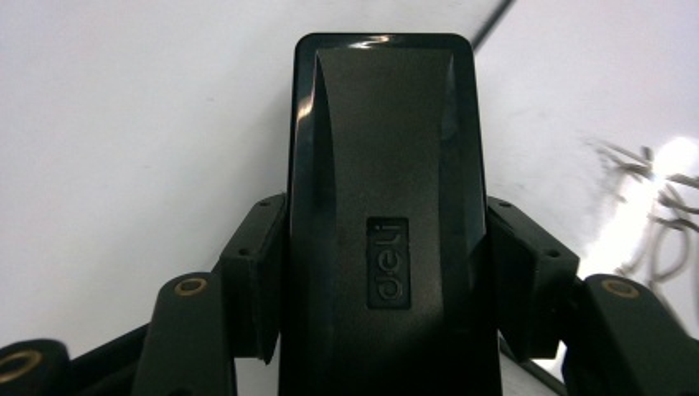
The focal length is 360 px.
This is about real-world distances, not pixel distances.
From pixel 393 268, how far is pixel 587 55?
0.110 meters

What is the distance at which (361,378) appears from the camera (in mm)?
69

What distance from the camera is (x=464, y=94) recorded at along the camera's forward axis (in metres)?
0.084

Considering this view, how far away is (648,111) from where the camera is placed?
117mm

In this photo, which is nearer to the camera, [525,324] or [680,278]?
[525,324]

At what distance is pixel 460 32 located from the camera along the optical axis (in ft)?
0.441

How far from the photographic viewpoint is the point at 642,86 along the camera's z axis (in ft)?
0.390

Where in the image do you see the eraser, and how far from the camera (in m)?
[388, 207], 0.077 m

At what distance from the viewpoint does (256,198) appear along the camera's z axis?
0.418 ft

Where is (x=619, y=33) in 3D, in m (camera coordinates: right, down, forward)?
(0.094, -0.057, 0.124)

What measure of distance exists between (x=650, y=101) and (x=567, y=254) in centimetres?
9.2

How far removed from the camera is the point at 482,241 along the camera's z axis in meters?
0.076

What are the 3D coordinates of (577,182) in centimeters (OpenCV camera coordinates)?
(7.3, -0.5, 11.3)

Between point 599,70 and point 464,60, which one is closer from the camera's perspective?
point 464,60

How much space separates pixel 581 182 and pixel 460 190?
6.0cm

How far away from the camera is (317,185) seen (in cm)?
7.9

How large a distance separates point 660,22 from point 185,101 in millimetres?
174

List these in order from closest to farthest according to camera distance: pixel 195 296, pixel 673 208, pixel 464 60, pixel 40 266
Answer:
pixel 195 296 → pixel 464 60 → pixel 673 208 → pixel 40 266
